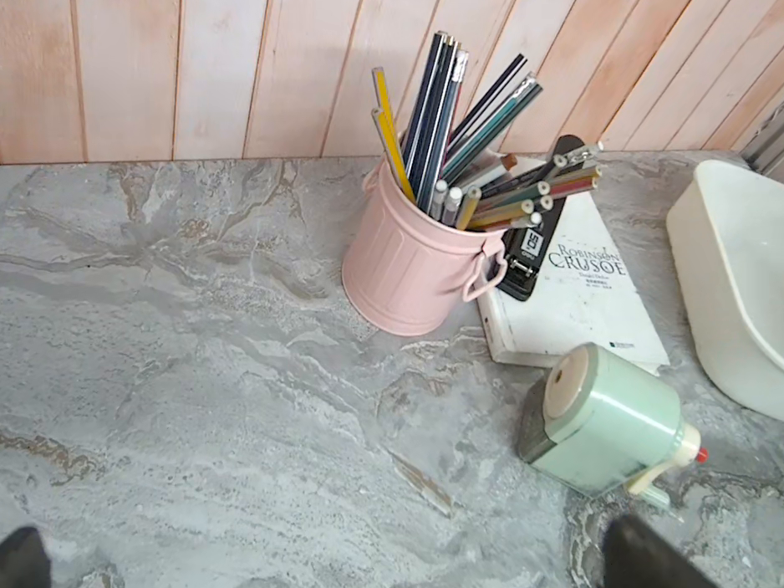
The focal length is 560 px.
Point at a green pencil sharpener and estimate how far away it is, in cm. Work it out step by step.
Position in the image: (605, 433)
Opposite edges: (580, 491), (647, 373)
Span in pixels = sqrt((647 - 580)^2 + (491 - 373)^2) = 136 px
True span: about 8.5 cm
Depth = focal length * true span / span in pixels = 560 * 8.5 / 136 = 35.0 cm
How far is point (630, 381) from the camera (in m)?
0.326
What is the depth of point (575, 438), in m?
0.332
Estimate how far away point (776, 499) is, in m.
0.408
